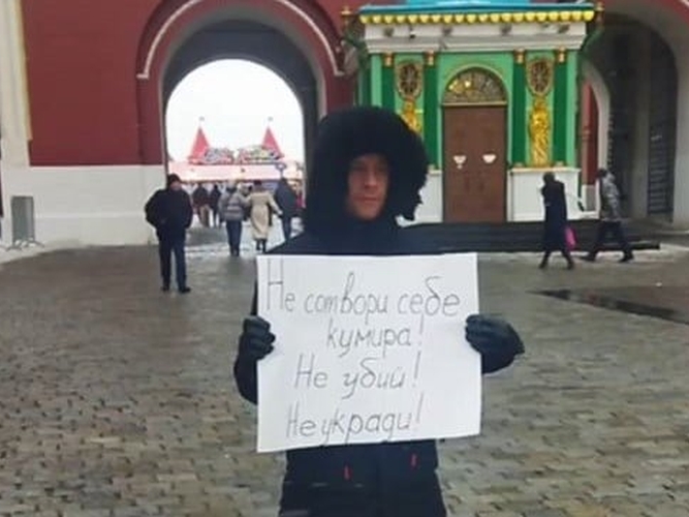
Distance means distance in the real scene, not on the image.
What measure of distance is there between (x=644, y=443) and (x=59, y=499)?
3.43 metres

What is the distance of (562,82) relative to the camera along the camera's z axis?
73.9ft

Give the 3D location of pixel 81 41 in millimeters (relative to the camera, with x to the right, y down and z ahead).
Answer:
(-7271, -5976, 24949)

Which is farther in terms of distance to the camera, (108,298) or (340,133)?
(108,298)

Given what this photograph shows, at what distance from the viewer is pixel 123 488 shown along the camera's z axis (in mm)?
4947

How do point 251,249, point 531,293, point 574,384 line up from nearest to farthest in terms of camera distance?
1. point 574,384
2. point 531,293
3. point 251,249

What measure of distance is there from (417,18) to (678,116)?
10730mm

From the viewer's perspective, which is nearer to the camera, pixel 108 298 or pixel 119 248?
pixel 108 298

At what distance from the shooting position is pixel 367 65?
2281cm

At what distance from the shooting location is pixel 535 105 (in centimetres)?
2261

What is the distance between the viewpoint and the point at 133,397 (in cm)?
704

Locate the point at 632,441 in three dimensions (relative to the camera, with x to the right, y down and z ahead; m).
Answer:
(1.79, 1.13, 5.55)

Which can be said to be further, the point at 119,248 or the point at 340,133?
the point at 119,248

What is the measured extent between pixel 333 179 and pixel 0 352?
765cm

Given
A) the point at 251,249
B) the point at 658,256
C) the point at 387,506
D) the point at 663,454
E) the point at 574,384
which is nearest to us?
the point at 387,506

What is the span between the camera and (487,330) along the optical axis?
2.51 metres

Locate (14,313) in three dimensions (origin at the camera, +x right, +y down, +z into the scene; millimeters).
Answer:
(-4376, 734, 12021)

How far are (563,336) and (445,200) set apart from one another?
1421 centimetres

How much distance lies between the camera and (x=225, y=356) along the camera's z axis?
28.2 ft

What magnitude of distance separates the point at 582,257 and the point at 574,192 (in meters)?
5.24

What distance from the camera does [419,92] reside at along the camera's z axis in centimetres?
2258

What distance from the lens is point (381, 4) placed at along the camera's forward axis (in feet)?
83.1

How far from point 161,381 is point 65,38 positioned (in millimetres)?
19721
